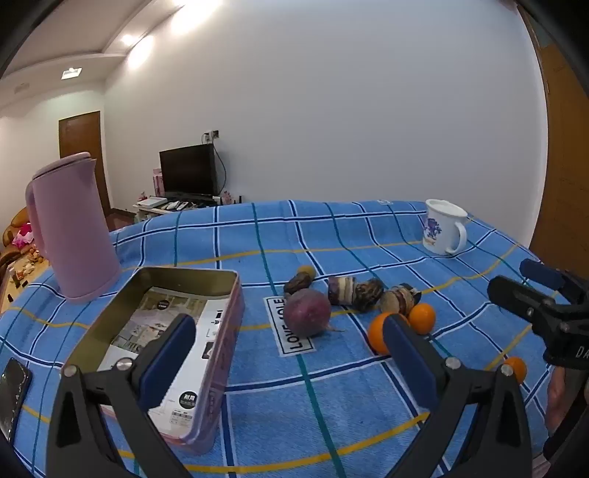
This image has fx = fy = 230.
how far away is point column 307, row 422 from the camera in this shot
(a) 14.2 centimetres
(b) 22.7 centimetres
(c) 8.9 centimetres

(a) 14.2 centimetres

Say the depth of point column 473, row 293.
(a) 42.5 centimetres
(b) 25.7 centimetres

(b) 25.7 centimetres

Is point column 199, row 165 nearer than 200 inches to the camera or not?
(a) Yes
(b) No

(a) Yes

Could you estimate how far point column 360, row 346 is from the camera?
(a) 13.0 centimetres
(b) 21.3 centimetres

(b) 21.3 centimetres

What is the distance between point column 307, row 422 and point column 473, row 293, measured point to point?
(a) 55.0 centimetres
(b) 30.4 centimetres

(b) 30.4 centimetres

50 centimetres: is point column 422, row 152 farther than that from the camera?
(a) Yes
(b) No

(a) Yes

